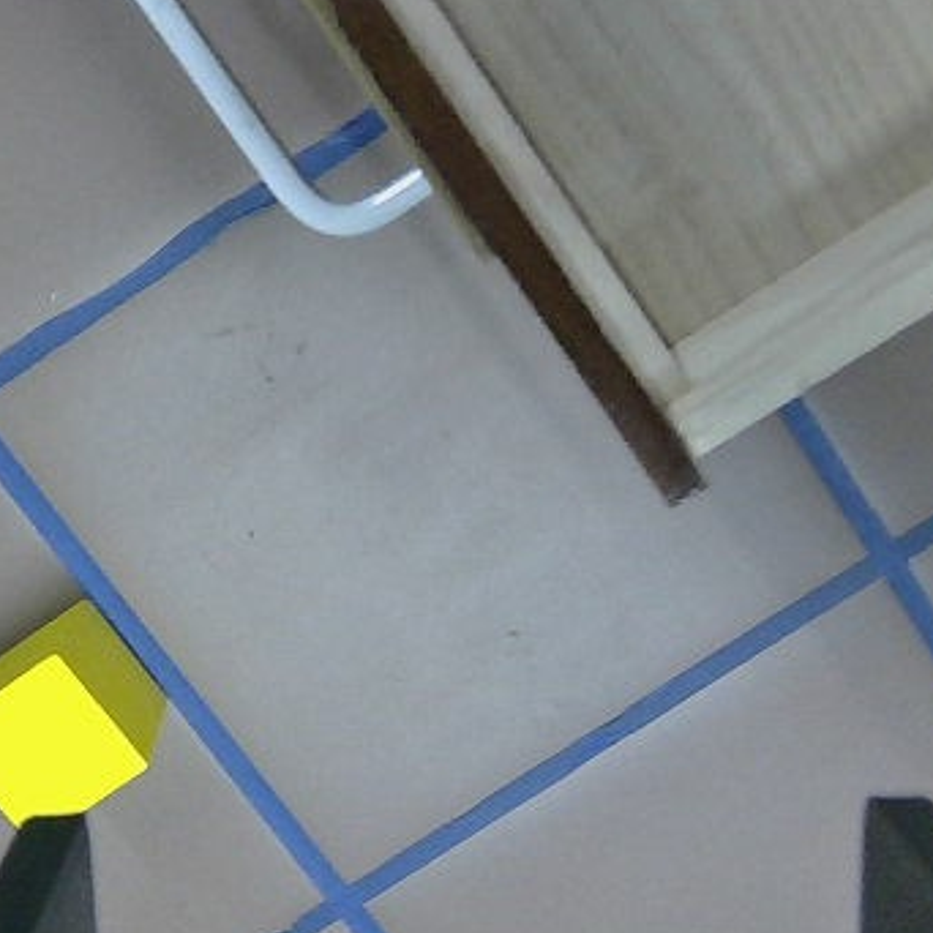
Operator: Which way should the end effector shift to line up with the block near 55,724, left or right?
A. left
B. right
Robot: A
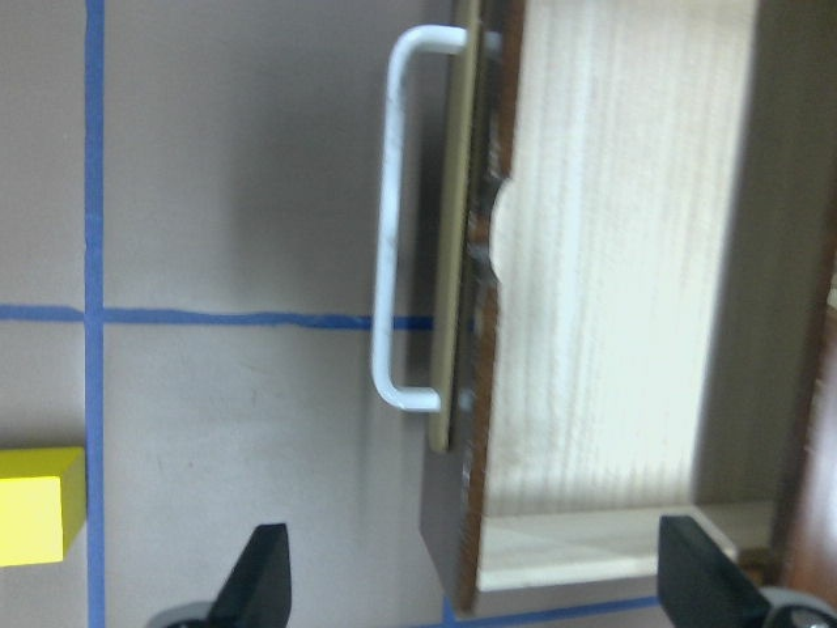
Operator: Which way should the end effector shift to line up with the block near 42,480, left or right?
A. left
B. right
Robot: A
